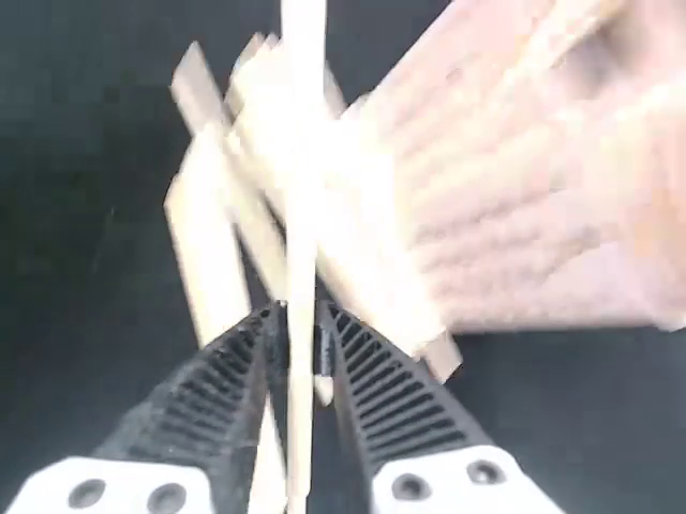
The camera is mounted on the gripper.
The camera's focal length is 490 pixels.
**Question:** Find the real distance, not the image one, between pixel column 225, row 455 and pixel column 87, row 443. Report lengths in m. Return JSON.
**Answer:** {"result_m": 0.184}

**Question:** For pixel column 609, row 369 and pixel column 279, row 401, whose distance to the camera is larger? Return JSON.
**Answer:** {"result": "pixel column 609, row 369"}

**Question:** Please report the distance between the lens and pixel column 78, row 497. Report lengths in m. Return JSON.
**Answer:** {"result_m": 0.073}

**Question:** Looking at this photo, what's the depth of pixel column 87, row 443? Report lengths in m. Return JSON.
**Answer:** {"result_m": 0.227}

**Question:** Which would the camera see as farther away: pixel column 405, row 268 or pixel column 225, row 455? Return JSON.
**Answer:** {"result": "pixel column 405, row 268"}

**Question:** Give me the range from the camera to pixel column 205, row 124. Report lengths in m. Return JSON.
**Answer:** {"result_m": 0.270}

